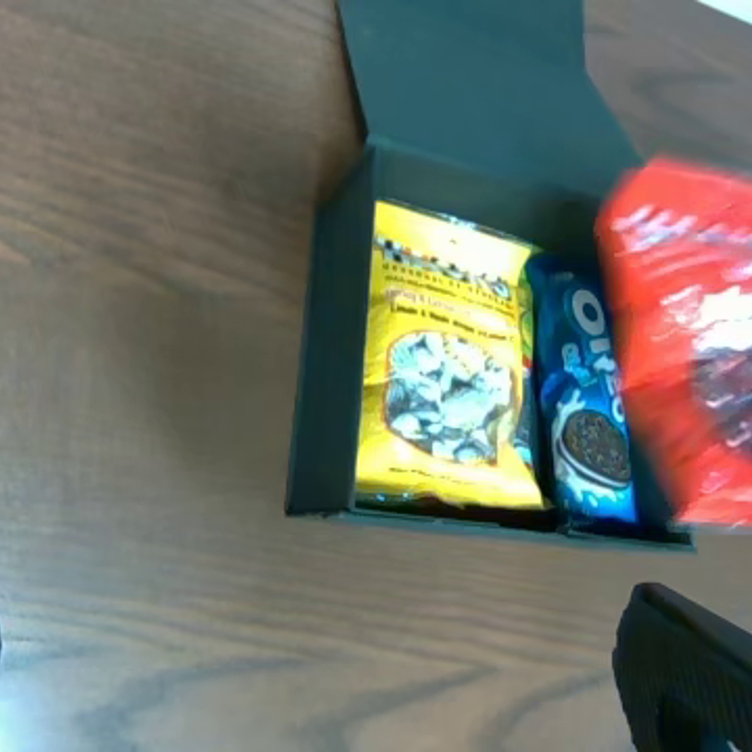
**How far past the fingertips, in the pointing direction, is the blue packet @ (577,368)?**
286 mm

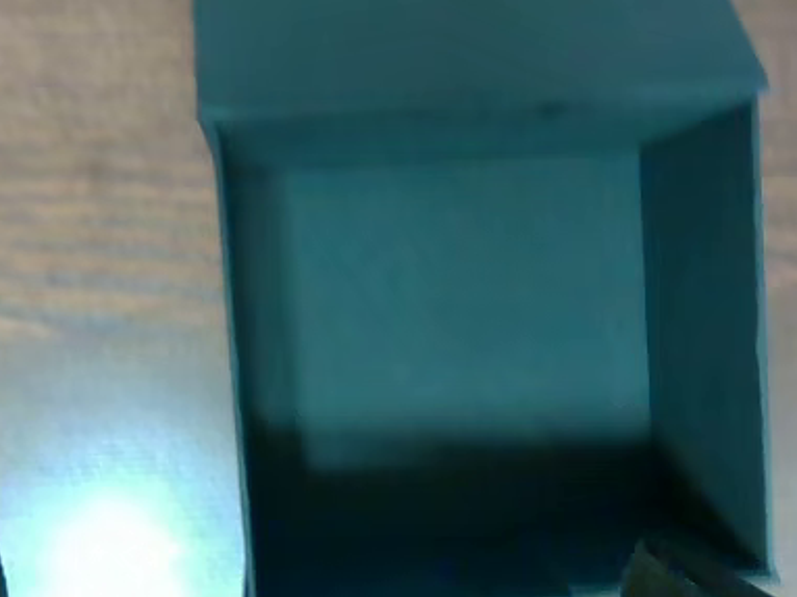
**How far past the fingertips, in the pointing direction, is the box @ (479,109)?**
172 mm

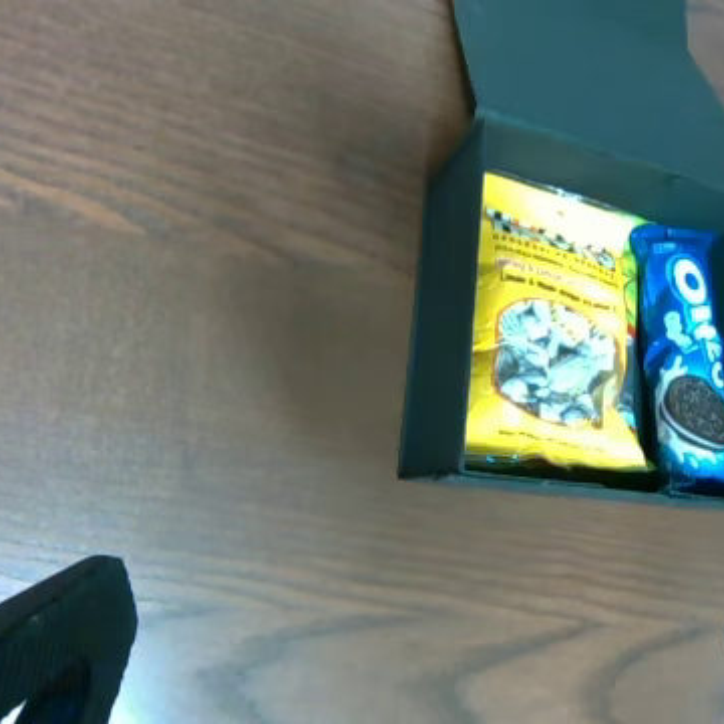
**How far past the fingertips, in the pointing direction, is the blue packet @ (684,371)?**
273 mm

